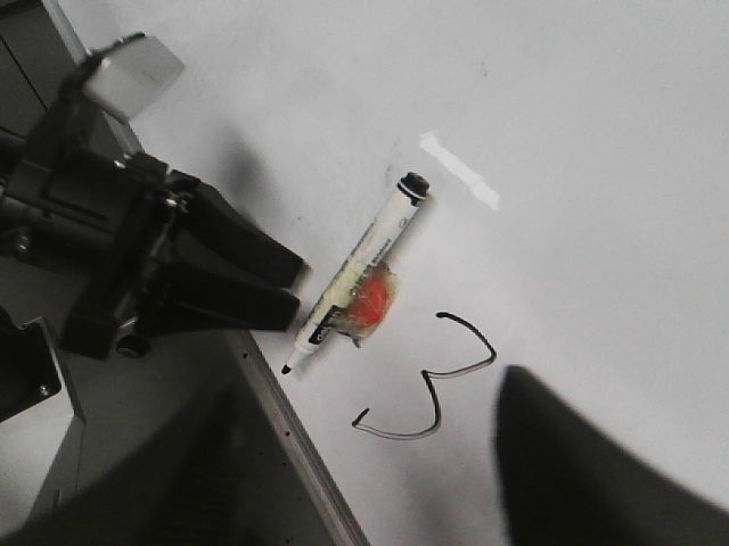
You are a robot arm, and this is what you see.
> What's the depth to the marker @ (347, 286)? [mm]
That's 298 mm.
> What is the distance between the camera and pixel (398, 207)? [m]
About 0.278 m.
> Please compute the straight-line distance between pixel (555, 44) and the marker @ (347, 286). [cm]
It comes to 15.4 cm.
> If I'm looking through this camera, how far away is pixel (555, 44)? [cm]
About 25.9 cm.
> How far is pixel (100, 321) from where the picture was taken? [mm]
About 238 mm from the camera.
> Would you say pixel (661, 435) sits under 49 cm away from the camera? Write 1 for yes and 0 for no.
1
